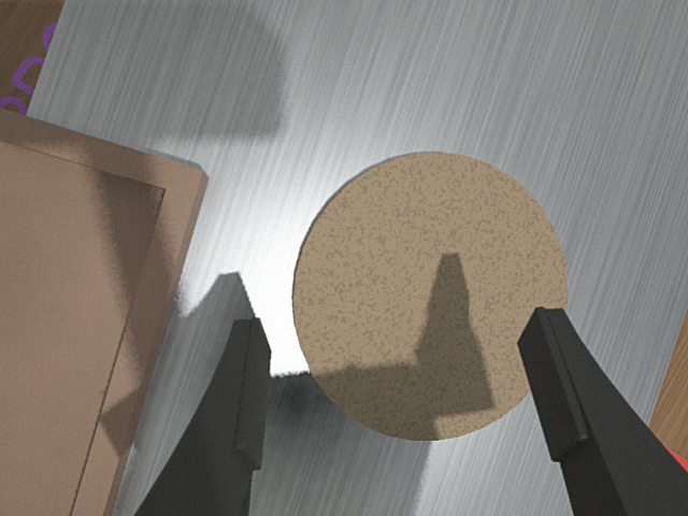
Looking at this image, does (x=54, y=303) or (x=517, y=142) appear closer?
(x=54, y=303)

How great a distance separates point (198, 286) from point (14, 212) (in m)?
0.055

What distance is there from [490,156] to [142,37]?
120 mm

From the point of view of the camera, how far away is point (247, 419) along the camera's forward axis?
0.305 ft

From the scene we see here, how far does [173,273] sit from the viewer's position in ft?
0.413

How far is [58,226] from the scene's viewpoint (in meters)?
0.131

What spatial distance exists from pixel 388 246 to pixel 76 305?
98 millimetres

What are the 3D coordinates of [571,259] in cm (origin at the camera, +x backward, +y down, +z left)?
(-16.7, 0.1, -8.5)

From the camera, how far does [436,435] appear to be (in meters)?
0.156

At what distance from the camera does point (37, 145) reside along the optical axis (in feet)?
0.383

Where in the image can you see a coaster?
[426, 295]

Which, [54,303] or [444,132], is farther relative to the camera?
[444,132]

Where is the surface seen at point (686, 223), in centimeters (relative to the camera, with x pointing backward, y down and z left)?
(-17.5, -1.4, -13.5)

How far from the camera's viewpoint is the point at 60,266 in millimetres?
132

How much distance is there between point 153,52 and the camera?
0.136 meters

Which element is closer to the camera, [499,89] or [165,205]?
[165,205]

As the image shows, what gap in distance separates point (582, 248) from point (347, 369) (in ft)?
0.325

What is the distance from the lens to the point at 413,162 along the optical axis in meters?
0.149
